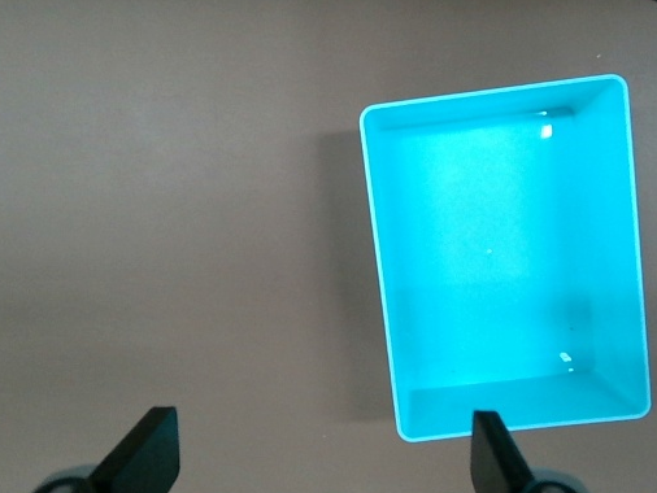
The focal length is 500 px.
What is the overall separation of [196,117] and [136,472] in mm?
498

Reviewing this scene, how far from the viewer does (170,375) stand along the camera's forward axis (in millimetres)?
608

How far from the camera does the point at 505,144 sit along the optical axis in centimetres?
53.4

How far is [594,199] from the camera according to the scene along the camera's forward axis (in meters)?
0.499

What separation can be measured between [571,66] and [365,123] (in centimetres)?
25.0

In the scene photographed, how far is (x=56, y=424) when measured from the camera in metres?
0.632

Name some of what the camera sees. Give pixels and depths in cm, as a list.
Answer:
- bin [501, 251]: 54.6 cm

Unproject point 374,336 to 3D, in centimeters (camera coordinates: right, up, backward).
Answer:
(5.4, -10.3, -57.5)

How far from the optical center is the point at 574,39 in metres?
0.515

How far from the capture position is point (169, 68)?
56.8cm

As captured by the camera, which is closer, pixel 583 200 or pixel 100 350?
pixel 583 200

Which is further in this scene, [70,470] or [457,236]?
[70,470]

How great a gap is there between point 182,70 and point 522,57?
0.374m

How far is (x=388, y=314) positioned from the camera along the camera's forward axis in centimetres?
48.6

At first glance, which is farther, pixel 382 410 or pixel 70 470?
pixel 70 470

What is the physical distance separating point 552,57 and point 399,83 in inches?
6.56

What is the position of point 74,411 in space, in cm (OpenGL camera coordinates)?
(-30.5, -20.0, -62.7)

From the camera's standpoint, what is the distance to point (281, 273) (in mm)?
579
